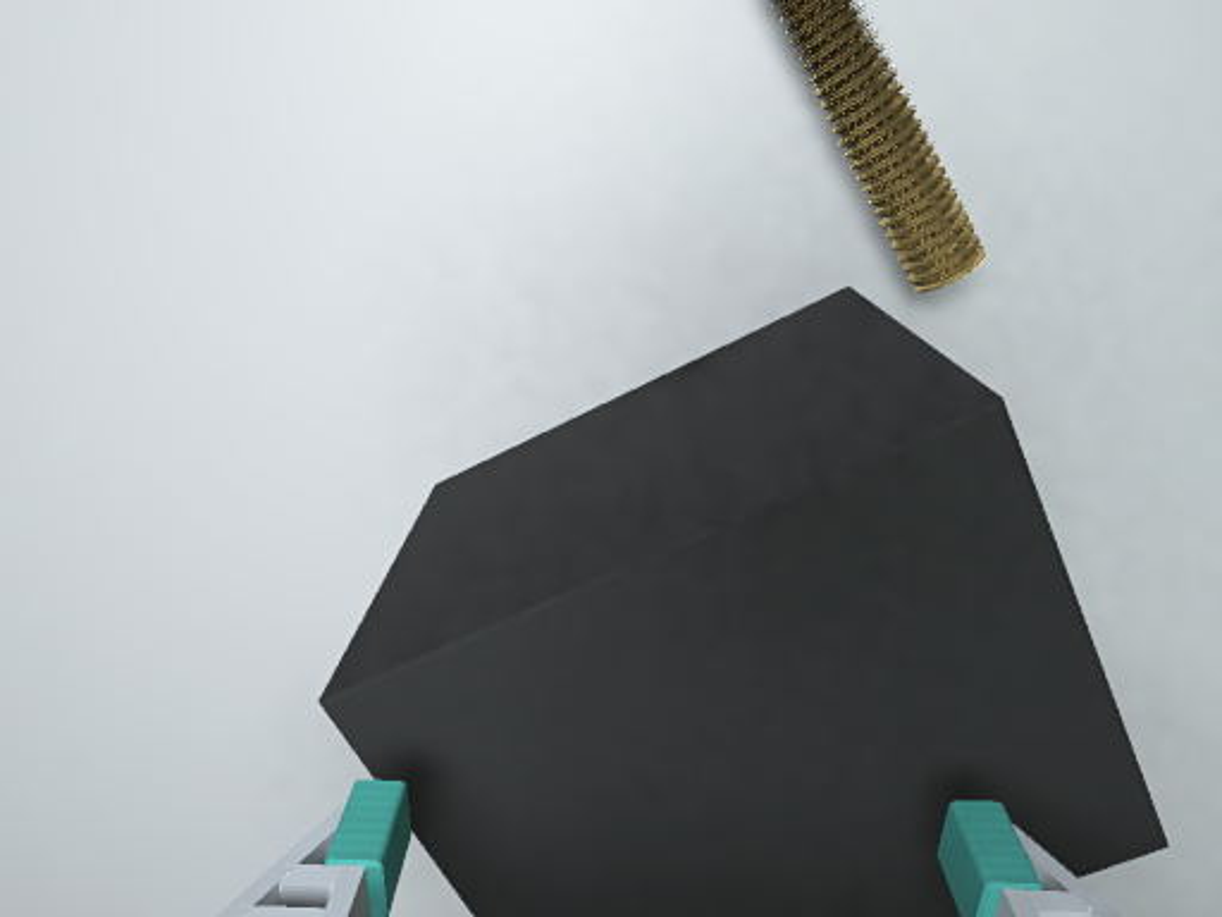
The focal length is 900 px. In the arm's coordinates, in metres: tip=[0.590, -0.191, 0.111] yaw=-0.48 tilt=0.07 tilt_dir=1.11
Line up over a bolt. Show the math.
Bolt: at (884, 142)
Going straight down, the gripper lands at: (671, 762)
Offset right in the image ≈ 0.039 m
Offset up in the image ≈ 0.089 m
Image right, in the arm's axes = (cos(yaw), sin(yaw)) = (cos(-0.48), sin(-0.48)) = (0.887, -0.462)
Image up, in the arm's axes = (-sin(yaw), cos(yaw)) = (0.462, 0.887)
Move = offset right × image right + offset up × image up = 0.039 × (0.887, -0.462) + 0.089 × (0.462, 0.887) = (0.076, 0.061) m
Goal = tip + move = (0.590, -0.191) + (0.076, 0.061) = (0.666, -0.130) m
Distance to move = √(0.076² + 0.061²) = 0.097 m
Lined up before moving (within 0.02 m)? 0.097 ≥ 0.02, so no
